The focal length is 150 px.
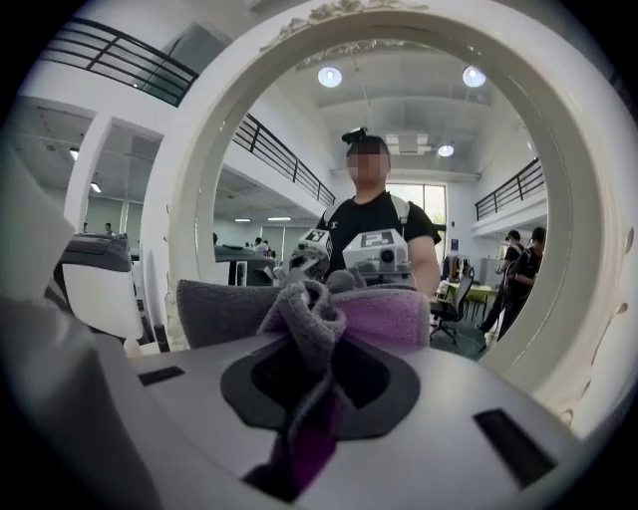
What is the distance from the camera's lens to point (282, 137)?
305.4 centimetres

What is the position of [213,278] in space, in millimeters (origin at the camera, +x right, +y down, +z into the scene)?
(-175, 42, 214)

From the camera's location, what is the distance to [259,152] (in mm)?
2754

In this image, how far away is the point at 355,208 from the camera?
0.606 meters

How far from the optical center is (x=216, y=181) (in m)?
0.232

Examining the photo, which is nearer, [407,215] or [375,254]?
[375,254]

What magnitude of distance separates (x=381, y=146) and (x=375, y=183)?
172mm

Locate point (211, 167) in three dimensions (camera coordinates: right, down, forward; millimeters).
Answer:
(-195, -152, 214)

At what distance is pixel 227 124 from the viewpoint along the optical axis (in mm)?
203

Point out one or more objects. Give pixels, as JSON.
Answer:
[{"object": "cloth", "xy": [320, 320]}]

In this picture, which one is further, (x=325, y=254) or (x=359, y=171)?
(x=359, y=171)

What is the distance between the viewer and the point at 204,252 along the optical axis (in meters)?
0.211

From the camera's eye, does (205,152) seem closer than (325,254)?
Yes

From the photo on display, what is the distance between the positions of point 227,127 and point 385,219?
21.49 inches

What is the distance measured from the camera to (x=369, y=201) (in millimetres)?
589

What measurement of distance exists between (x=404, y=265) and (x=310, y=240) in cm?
30.0

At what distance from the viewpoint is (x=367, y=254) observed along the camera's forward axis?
0.671ft

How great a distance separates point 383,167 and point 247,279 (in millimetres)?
911
